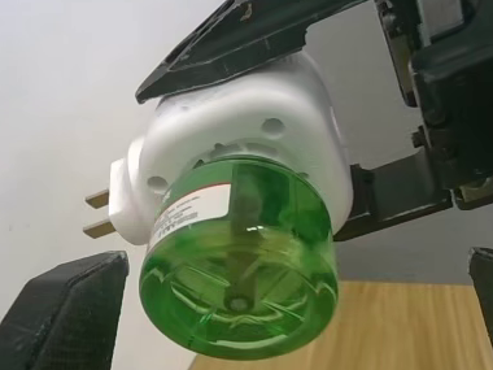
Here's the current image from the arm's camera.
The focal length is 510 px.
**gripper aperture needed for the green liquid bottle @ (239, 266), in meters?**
0.038 m

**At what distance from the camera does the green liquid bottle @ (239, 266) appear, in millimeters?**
102 mm

